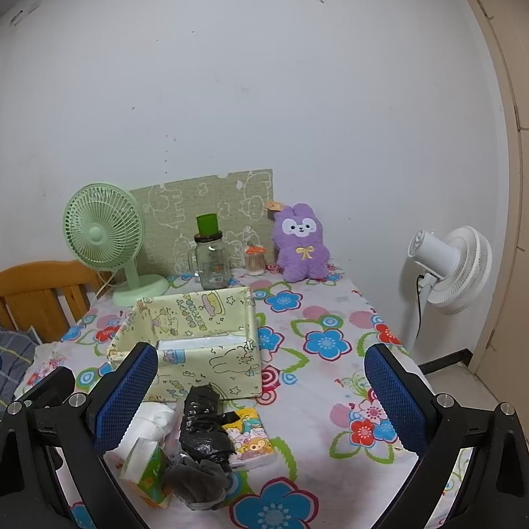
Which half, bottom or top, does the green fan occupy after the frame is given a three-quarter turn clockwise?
Bottom.

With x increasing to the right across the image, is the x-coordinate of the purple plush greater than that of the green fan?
Yes.

